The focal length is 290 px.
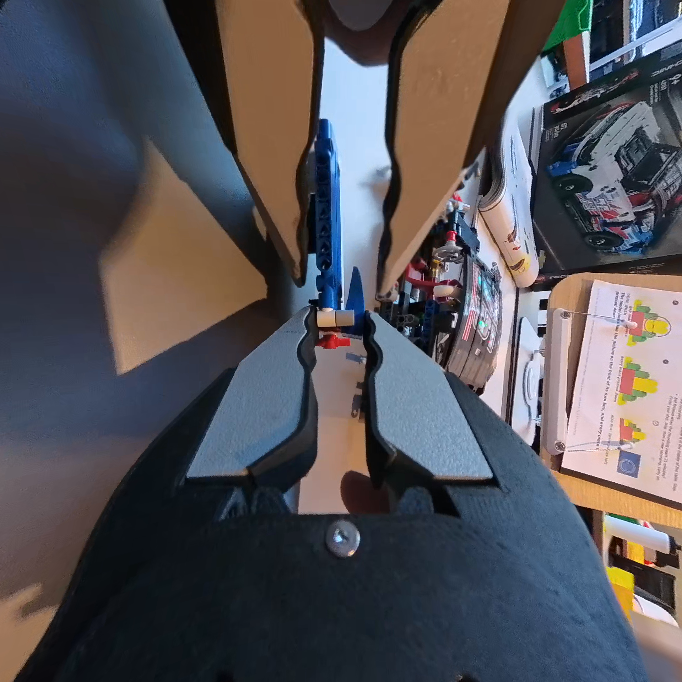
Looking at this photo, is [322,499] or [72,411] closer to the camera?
[72,411]

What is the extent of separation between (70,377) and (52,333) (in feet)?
0.06

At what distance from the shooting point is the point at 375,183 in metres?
0.23

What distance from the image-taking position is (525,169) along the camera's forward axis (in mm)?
536

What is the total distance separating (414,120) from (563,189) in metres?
0.68

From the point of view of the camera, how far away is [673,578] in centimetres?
230.7

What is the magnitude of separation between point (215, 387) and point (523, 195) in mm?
606

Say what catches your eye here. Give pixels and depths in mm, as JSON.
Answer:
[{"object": "beam", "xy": [326, 206], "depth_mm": 128}, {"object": "booklet", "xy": [513, 221], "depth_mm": 393}, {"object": "part-built model", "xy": [454, 295], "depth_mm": 196}, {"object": "printed sheet", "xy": [620, 398], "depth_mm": 403}]

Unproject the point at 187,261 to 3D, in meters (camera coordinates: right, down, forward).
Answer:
(-0.072, -0.037, 0.135)

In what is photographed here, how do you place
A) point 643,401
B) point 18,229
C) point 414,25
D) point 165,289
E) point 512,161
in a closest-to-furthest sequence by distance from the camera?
point 414,25 < point 18,229 < point 165,289 < point 643,401 < point 512,161

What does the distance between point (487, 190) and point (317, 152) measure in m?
0.38

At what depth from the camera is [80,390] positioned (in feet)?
0.35

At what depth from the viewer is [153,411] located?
0.12m

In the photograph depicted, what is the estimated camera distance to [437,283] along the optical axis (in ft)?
0.67

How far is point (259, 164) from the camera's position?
0.318 ft

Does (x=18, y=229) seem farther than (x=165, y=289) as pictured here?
No

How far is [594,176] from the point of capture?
0.54 metres

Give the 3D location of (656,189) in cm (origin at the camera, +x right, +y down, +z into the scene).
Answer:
(51.9, -24.9, 47.0)
